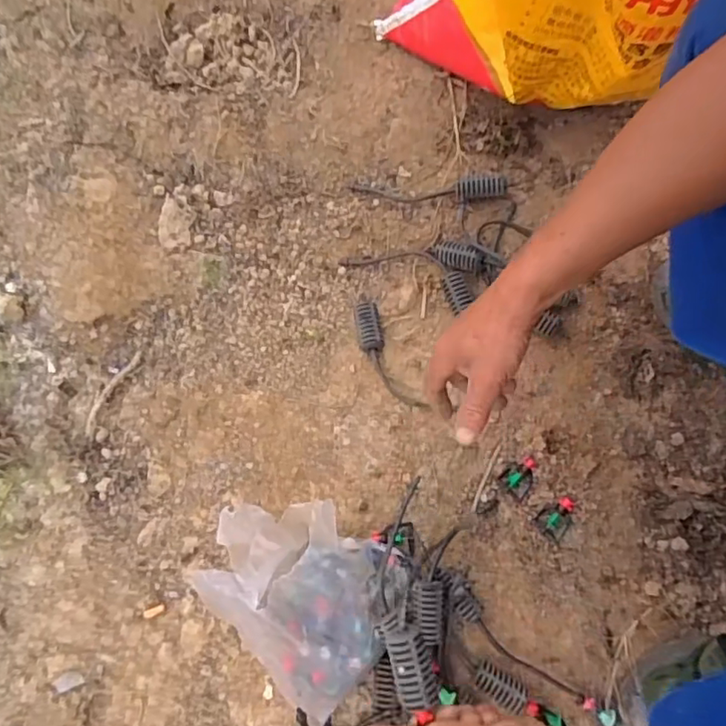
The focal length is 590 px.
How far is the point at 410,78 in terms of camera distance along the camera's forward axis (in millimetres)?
754

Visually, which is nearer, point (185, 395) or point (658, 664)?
point (658, 664)

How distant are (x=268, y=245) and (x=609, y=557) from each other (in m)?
0.55

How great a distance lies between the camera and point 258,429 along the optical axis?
0.70m

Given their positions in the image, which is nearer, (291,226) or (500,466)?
(500,466)

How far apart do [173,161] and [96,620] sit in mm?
561

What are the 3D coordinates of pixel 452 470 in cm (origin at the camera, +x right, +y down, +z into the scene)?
(10.3, 12.3, 66.9)

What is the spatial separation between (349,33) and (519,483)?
2.021 feet

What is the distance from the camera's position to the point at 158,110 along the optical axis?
2.599 ft

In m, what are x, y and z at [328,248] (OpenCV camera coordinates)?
(-0.043, -0.143, 0.743)

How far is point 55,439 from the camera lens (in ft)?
2.40

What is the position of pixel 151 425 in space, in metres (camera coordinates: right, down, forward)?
(-0.251, 0.075, 0.724)

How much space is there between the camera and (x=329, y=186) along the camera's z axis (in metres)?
0.76

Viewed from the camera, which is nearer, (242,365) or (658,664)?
(658,664)

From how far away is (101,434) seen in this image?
0.72 meters

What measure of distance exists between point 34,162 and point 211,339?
0.32m

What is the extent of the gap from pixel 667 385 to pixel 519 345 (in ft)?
1.03

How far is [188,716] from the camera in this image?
648 mm

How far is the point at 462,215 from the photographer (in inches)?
27.91

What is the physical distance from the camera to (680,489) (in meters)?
0.63

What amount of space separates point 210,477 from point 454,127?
1.728 ft
